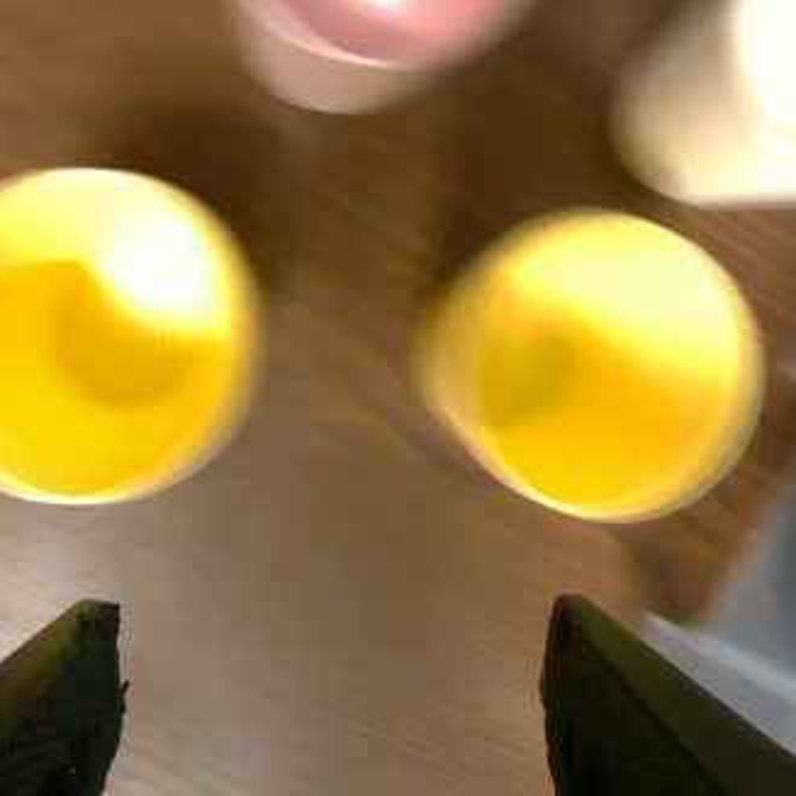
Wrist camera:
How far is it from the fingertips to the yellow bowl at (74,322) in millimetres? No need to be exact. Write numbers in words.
One hundred eighty-nine millimetres.
